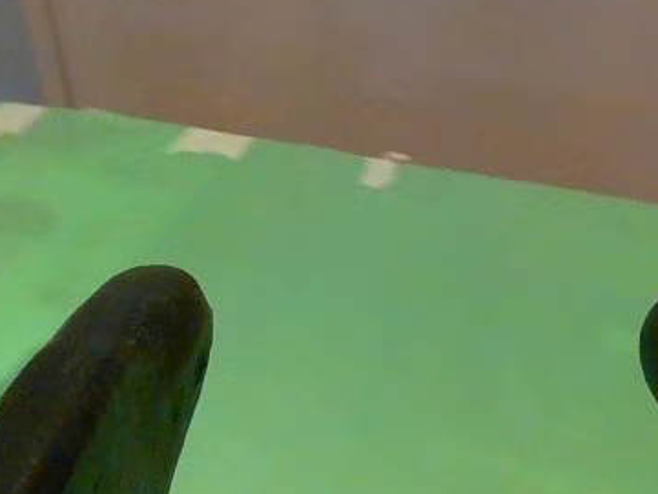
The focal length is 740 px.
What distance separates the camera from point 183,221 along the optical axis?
1.408ft

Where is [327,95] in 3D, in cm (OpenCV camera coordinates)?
(-0.1, -18.5, 91.1)

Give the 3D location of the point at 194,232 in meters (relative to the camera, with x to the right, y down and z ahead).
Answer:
(-0.075, -0.008, 0.421)

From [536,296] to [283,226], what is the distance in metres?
0.15

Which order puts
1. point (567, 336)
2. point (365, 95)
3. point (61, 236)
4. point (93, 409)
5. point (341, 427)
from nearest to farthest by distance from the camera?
point (93, 409) → point (341, 427) → point (567, 336) → point (61, 236) → point (365, 95)

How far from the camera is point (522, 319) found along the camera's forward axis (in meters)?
0.37

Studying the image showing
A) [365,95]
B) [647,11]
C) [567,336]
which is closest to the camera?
[567,336]

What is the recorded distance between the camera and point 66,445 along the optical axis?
64 mm

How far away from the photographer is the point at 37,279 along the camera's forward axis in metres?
0.38

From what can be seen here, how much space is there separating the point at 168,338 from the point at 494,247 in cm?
35.8

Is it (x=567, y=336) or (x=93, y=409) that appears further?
(x=567, y=336)

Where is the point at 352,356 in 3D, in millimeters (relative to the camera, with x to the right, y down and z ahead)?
(11, 51, 342)

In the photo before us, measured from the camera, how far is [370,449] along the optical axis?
0.971 ft

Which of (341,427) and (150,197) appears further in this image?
(150,197)

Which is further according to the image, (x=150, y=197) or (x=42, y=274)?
(x=150, y=197)

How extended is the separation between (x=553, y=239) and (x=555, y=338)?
92 millimetres

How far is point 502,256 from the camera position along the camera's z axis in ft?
1.37

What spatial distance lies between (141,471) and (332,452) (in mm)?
223

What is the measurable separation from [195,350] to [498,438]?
9.26 inches

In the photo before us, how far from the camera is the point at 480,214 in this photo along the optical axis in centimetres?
45.4

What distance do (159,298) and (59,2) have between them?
0.95m

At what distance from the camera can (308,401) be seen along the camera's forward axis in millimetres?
316

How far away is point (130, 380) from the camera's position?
0.243 feet
